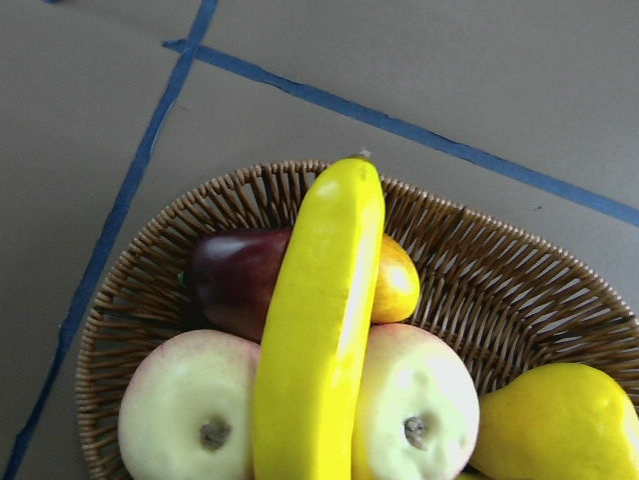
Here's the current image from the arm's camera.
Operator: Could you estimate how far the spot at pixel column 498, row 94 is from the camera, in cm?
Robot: 29.8 cm
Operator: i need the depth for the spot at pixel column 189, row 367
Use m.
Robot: 0.205 m
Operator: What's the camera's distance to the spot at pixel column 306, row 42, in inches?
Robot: 11.7 in
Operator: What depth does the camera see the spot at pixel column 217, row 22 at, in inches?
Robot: 11.6 in
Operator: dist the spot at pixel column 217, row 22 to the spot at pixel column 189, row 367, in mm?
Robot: 215 mm
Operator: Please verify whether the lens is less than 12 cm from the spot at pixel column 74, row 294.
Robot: nope
